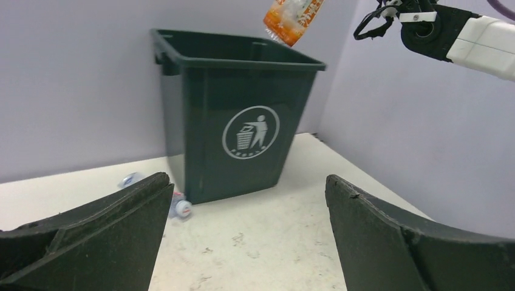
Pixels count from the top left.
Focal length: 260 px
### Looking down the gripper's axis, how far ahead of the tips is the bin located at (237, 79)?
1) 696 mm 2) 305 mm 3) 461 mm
2

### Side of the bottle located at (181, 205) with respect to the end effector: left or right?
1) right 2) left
2

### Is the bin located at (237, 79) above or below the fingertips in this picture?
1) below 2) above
2

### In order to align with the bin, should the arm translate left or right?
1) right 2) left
2

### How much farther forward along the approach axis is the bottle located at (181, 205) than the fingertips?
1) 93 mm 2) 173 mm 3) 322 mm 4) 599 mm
2

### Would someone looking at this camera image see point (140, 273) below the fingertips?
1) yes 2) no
1

